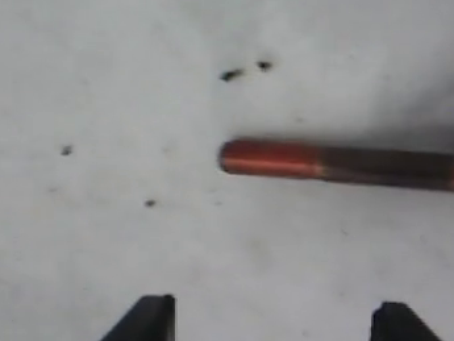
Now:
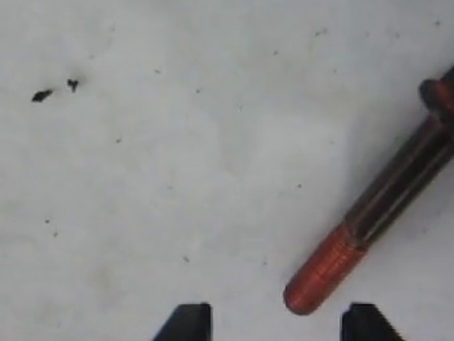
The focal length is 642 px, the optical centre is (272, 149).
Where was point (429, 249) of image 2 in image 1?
out of view
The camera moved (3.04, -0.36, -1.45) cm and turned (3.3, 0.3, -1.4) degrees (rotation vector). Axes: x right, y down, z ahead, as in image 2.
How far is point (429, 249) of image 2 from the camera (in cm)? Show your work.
In image 1: out of view, so can't triangulate
Depth ≈ 16.0 cm
